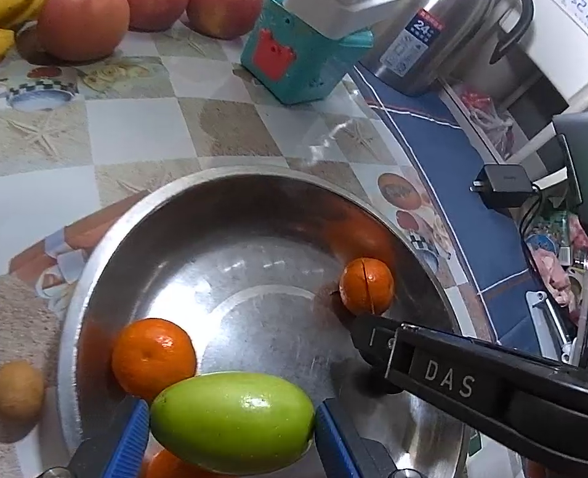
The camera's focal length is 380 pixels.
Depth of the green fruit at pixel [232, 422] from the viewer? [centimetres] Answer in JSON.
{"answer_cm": 10.3}

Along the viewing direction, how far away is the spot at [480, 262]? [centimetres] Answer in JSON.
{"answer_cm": 35.8}

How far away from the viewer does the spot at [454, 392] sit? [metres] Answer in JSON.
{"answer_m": 0.088}

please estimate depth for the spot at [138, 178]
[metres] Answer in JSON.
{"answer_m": 0.212}

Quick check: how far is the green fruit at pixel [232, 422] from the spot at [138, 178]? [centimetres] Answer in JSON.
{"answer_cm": 16.1}

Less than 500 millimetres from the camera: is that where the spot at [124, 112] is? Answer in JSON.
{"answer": true}

